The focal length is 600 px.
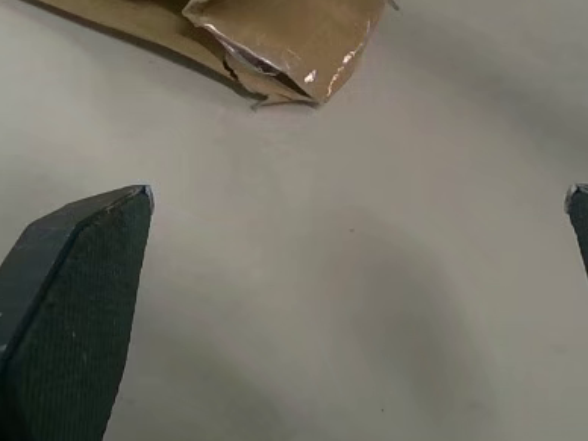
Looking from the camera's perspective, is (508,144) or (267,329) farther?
(508,144)

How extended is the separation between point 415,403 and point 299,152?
2.62 inches

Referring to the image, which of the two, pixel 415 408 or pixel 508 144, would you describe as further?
pixel 508 144

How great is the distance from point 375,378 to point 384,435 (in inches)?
0.44

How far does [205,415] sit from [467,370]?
0.055m

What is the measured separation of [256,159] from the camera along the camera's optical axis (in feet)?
0.488

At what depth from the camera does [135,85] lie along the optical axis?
0.152 m

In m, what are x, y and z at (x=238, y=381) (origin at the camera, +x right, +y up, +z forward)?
(-0.011, -0.031, 0.118)

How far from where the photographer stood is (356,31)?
0.579 ft

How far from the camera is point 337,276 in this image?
13.5 centimetres

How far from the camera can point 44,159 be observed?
13.4 centimetres

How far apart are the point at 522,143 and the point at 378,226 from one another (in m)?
0.057

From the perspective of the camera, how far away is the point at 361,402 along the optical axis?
0.395 ft

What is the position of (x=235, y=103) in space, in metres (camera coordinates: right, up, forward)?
(-0.015, 0.031, 0.156)

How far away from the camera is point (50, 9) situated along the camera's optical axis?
0.159 metres

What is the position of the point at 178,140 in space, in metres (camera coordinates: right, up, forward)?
(-0.028, 0.020, 0.147)

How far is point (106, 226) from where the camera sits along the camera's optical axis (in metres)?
0.081

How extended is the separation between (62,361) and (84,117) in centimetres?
8.9

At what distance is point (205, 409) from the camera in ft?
0.371

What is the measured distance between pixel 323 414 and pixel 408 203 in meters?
0.057
